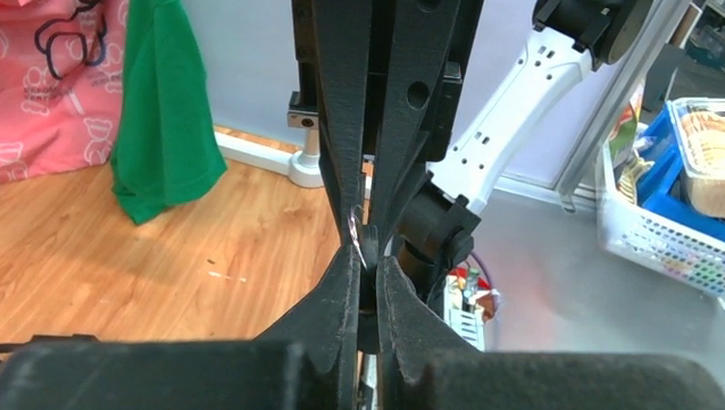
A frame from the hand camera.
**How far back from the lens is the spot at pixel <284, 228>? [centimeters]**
It's 63.8 cm away.

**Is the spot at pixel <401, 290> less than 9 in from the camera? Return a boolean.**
True

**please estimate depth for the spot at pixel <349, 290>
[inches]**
About 4.2 in from the camera.

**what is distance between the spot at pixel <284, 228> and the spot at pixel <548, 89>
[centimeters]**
Best guess: 35.6 cm.

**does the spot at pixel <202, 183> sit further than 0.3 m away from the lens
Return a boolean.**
True

